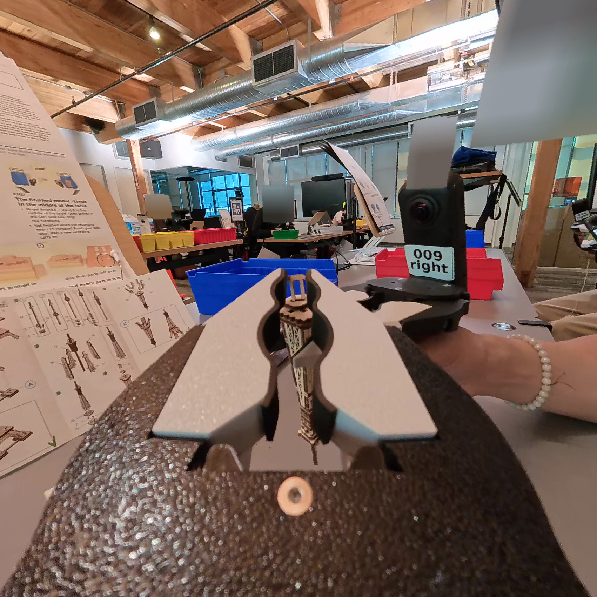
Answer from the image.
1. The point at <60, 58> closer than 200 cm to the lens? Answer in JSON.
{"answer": false}
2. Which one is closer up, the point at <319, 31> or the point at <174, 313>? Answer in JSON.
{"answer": "point at <174, 313>"}
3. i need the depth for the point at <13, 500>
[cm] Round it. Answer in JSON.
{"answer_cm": 22}
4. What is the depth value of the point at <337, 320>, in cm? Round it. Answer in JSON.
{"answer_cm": 10}
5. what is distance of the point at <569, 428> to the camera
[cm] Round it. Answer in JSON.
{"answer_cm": 27}
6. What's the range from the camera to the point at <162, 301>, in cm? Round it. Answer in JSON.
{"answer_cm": 40}
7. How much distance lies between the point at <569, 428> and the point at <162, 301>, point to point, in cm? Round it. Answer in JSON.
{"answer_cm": 49}
